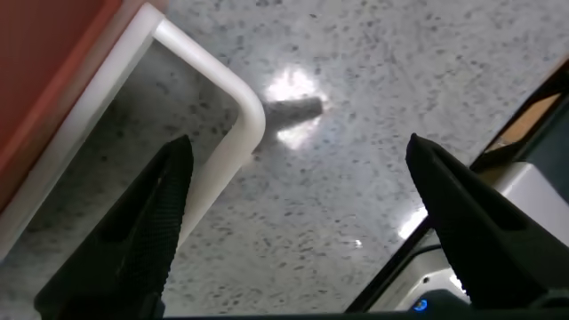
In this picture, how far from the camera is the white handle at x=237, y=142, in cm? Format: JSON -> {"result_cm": 10.6}
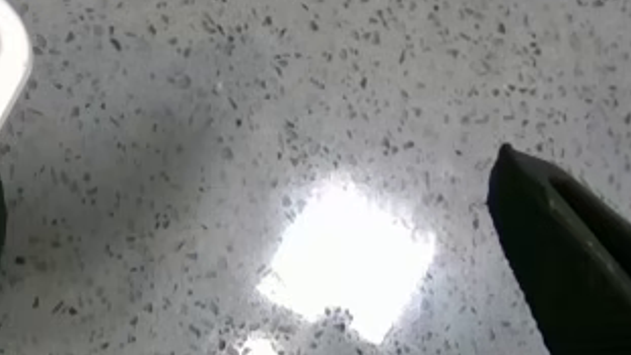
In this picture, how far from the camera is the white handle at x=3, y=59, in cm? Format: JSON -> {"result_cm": 15.1}
